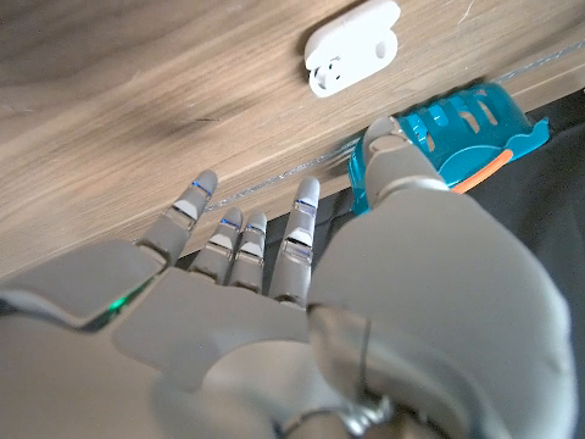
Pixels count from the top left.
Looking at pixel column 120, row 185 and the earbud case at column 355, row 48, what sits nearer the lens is the earbud case at column 355, row 48.
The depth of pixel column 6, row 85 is 0.12 meters.
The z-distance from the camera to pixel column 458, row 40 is 0.27 meters.
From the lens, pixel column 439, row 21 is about 0.23 meters away.
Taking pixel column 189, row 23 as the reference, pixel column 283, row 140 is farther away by 0.16 meters.
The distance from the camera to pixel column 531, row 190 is 0.68 meters.
